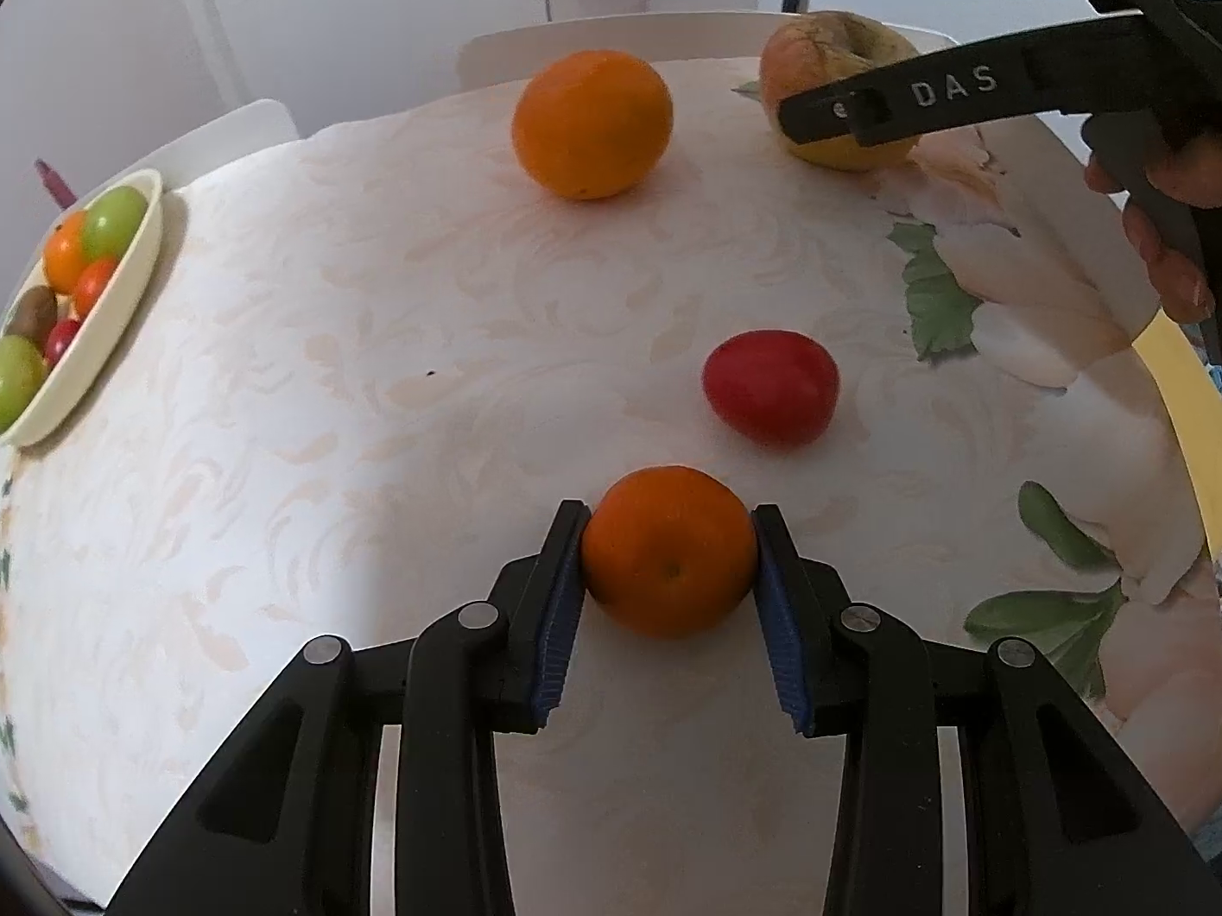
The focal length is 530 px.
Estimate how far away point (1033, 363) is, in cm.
15.4
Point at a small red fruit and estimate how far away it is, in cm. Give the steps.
Position in the image: (772, 386)
Endpoints: (714, 350), (831, 418)
Apparent span = √((831 − 714)² + (418 − 350)²) = 135 px
True span ≈ 3.4 cm
Distance = focal length × true span / apparent span = 530 × 3.4 / 135 = 13.3 cm
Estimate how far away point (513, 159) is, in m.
0.207
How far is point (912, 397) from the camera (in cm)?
14.7
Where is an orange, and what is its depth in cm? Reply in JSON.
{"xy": [595, 121], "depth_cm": 15.8}
